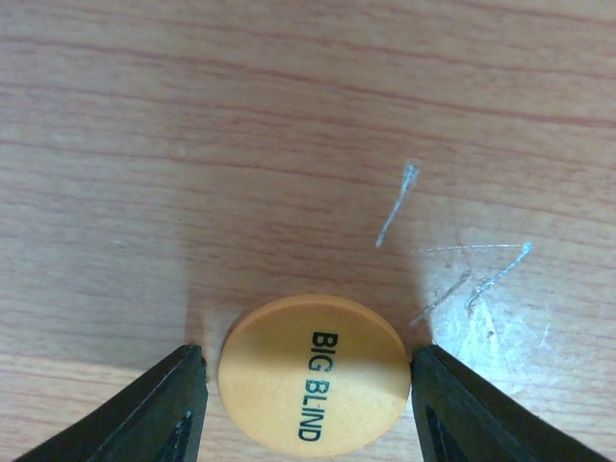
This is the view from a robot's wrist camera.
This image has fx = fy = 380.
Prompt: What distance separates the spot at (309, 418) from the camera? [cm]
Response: 9 centimetres.

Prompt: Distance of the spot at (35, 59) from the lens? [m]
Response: Around 0.07 metres.

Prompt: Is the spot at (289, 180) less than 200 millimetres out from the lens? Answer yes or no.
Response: Yes.

